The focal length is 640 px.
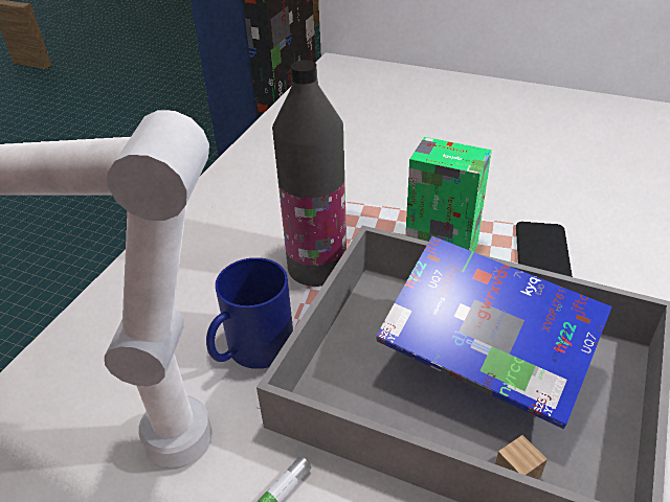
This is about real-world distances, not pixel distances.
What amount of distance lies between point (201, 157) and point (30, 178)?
0.492 ft

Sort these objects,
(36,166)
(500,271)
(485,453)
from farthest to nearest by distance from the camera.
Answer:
(500,271)
(485,453)
(36,166)

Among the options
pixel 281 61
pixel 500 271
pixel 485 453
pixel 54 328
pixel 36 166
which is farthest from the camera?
pixel 281 61

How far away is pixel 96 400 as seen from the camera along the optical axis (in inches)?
30.15

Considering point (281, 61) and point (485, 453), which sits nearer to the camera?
point (485, 453)

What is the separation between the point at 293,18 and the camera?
1.969 meters

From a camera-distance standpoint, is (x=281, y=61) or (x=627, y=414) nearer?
(x=627, y=414)

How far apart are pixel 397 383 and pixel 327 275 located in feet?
0.648

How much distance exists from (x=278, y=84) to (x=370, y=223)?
43.69 inches

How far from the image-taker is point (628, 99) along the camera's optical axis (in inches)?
50.67

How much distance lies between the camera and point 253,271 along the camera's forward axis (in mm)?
797

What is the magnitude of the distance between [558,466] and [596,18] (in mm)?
917

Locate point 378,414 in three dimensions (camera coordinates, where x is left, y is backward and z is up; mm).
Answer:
(-50, -732, -189)

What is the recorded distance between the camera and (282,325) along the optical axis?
76.5cm

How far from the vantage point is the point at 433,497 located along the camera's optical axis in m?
0.659

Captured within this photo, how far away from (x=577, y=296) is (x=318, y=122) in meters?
0.358

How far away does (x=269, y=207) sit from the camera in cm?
104.9

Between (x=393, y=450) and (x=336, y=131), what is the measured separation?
1.216 ft

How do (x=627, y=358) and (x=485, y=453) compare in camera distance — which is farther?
(x=627, y=358)

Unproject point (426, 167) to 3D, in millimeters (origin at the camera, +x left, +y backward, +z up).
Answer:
(-121, -838, 110)

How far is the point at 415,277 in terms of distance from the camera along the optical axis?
0.757m

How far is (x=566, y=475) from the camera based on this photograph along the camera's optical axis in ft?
2.191

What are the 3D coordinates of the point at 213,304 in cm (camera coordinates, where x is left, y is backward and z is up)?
(16.9, -88.2, -7.5)
